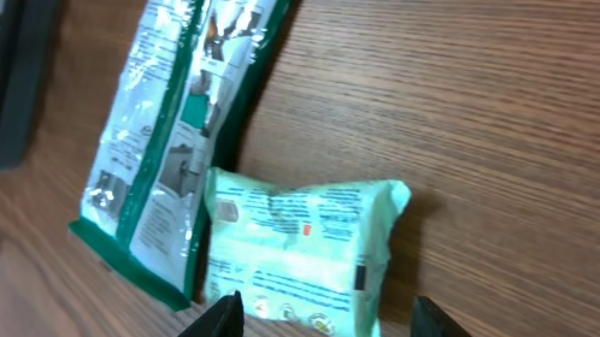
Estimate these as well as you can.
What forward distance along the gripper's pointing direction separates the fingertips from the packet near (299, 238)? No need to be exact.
3 in.
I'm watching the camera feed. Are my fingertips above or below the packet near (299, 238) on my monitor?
Below.
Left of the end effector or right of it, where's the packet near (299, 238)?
Left.
